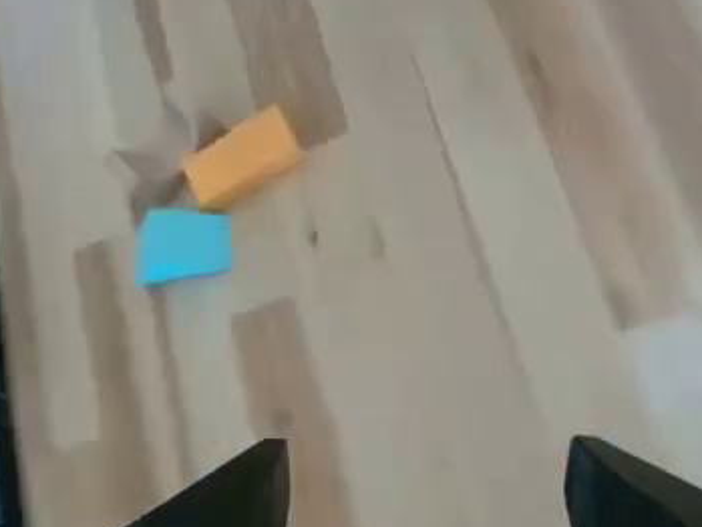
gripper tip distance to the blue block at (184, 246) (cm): 26.1
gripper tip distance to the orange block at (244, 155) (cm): 27.1
